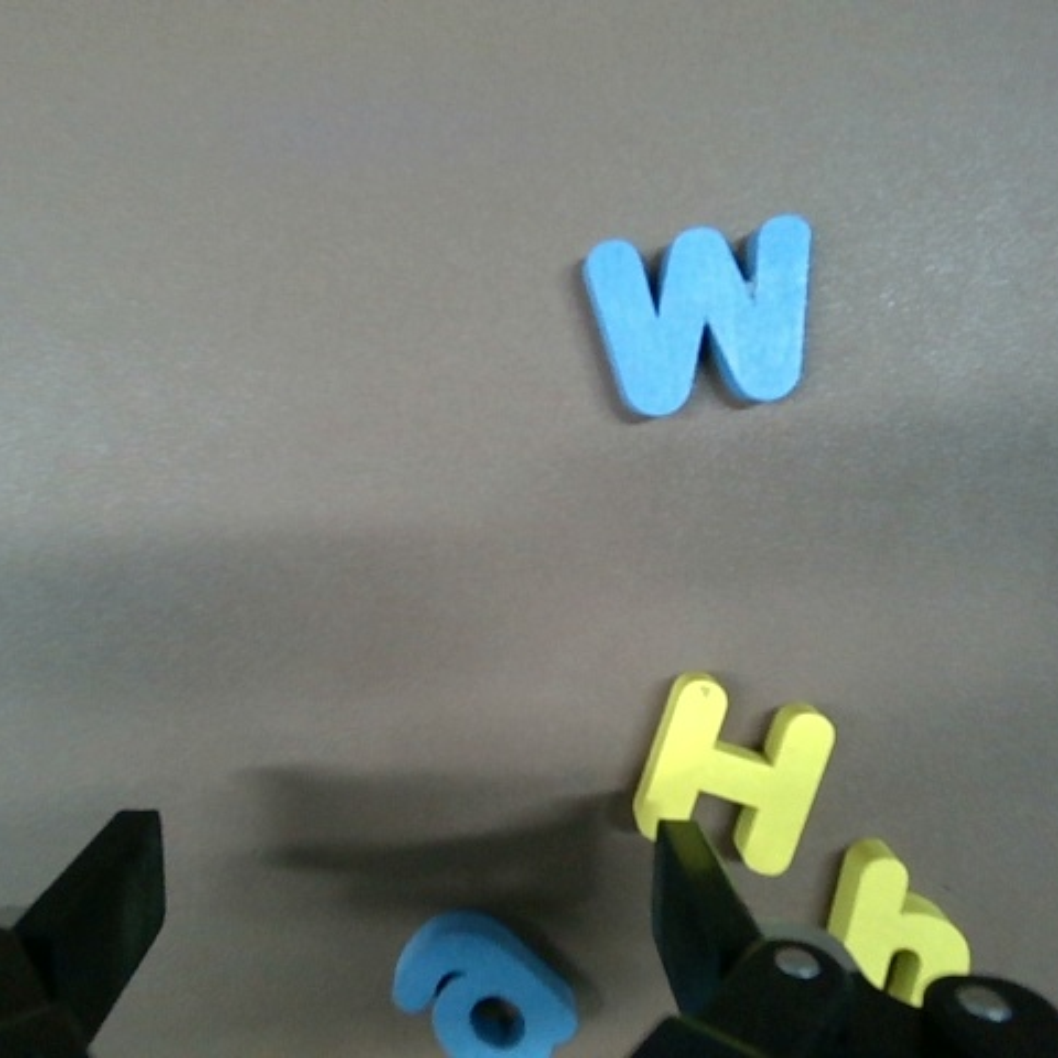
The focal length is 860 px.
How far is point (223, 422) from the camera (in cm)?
16.3
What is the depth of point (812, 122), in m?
0.152
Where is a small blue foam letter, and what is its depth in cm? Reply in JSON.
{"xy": [752, 314], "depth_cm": 14.8}
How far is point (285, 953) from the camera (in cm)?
17.2
